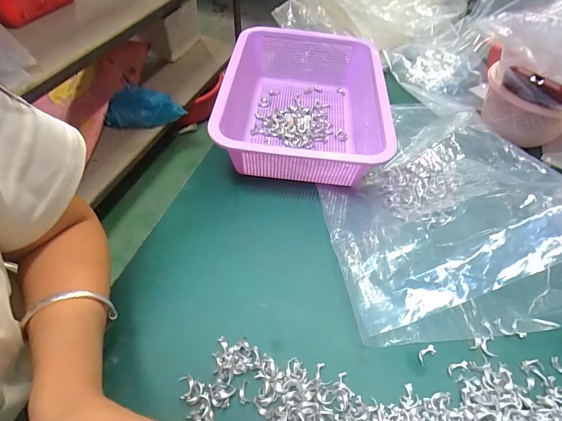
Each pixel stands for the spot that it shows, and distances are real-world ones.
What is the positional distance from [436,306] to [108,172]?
4.033 feet

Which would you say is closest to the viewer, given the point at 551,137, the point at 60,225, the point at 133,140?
the point at 60,225

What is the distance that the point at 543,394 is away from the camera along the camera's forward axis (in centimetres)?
30.2

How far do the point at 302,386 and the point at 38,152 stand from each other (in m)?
0.280

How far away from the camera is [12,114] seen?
0.217 m

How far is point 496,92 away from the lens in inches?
19.66

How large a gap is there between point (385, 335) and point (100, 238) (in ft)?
0.947

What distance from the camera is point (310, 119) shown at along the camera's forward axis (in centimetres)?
52.0

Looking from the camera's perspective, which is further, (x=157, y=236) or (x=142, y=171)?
(x=142, y=171)

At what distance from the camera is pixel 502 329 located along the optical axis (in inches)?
13.32

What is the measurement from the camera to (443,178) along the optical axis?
0.432m

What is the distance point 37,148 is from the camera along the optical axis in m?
0.241

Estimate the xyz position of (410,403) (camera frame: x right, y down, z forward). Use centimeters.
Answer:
(11.2, 16.7, 28.9)

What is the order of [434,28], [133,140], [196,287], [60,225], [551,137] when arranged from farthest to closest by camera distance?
[133,140] → [434,28] → [551,137] → [196,287] → [60,225]

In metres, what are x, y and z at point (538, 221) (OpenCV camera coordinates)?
(0.228, 0.010, 0.296)

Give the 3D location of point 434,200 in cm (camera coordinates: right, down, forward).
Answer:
(19.6, -1.2, 42.7)

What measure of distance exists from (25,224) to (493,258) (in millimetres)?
385

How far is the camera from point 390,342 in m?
0.325

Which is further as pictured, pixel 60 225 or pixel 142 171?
pixel 142 171

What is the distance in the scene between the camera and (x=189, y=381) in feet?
0.955

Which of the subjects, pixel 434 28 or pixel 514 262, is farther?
pixel 434 28

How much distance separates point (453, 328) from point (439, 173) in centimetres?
19.8

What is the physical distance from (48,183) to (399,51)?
1.921 ft
